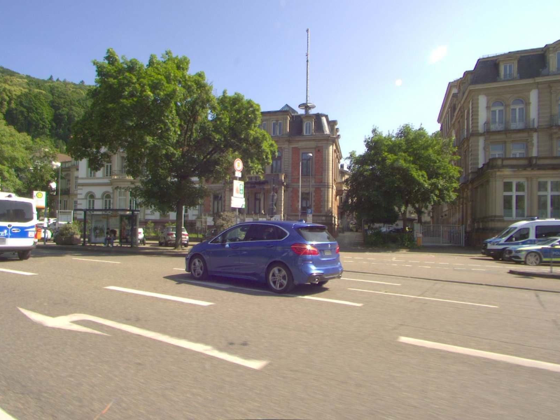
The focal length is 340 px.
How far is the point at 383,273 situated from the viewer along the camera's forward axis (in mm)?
11734

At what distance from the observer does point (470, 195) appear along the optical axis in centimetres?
3537

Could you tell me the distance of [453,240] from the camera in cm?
3203

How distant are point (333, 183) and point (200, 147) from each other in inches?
830

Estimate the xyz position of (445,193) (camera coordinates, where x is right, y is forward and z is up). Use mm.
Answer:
(13495, 28660, 1262)

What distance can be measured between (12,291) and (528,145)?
131 feet

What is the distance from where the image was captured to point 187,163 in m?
17.6

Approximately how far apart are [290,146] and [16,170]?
5446cm

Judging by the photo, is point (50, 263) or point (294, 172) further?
point (294, 172)

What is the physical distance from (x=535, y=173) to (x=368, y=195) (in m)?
12.7

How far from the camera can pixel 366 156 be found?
29.2 metres

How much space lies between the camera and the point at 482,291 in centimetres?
886

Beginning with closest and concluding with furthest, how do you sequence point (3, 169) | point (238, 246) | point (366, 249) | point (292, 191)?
point (238, 246) → point (366, 249) → point (292, 191) → point (3, 169)

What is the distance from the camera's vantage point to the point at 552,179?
2729 centimetres

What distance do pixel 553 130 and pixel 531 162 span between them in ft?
26.1

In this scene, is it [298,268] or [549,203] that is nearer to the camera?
[298,268]

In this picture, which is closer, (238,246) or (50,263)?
(238,246)

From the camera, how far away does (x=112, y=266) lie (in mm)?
11379

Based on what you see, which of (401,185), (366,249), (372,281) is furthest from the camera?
(366,249)

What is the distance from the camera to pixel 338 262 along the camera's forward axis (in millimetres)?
7459

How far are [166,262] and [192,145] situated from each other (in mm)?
9220

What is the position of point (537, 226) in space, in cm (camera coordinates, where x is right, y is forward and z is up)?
(1499, 2055, -92)

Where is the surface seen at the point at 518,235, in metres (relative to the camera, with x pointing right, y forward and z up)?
(15.03, 22.25, -1.58)
